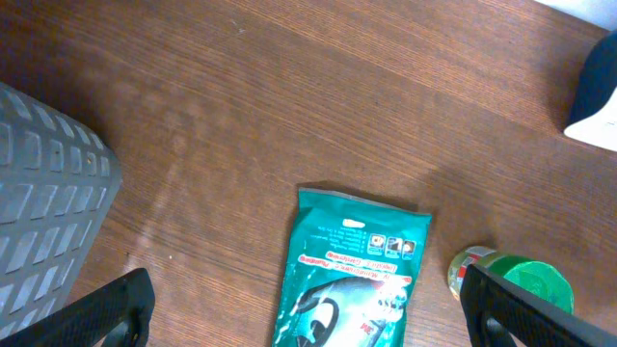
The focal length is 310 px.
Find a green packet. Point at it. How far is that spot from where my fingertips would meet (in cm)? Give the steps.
Where the fingertips would meet: pixel (306, 284), depth ≈ 9.5 cm
Green packet: pixel (359, 237), depth ≈ 31.2 cm
Forward = object depth - fingertip depth = 31.2 - 9.5 = 21.7 cm
Right of the fingertips ≈ 5.0 cm
Down from the fingertips ≈ 3.0 cm
Straight-line distance = sqrt(forward^2 + right^2 + down^2) = sqrt(21.7^2 + 5.0^2 + 3.0^2) = 22.5 cm
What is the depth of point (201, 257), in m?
0.33
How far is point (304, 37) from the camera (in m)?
0.35
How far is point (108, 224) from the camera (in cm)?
32.5
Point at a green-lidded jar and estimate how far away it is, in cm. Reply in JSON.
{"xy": [534, 275], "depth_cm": 25.7}
